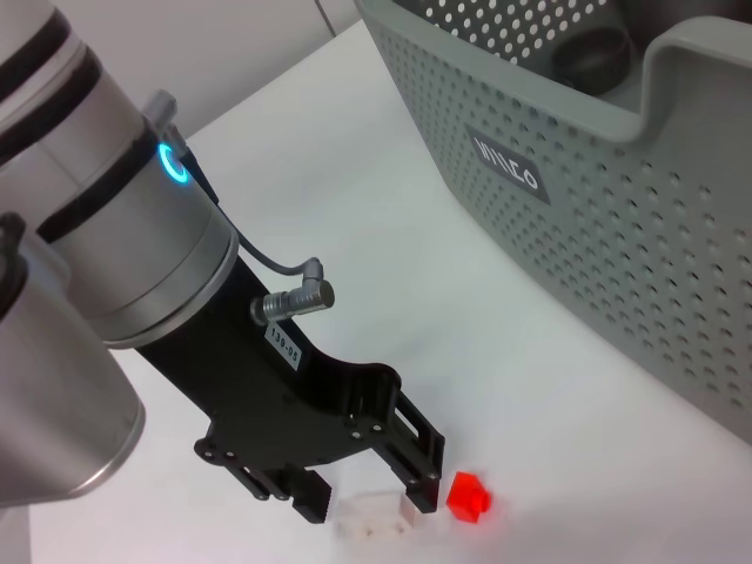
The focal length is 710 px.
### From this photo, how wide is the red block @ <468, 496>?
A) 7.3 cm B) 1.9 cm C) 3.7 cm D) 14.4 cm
B

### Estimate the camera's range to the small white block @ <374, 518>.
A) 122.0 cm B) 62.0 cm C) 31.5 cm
C

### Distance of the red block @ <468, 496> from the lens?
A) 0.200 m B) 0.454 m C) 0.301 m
C

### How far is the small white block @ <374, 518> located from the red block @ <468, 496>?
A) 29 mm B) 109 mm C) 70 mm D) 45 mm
D

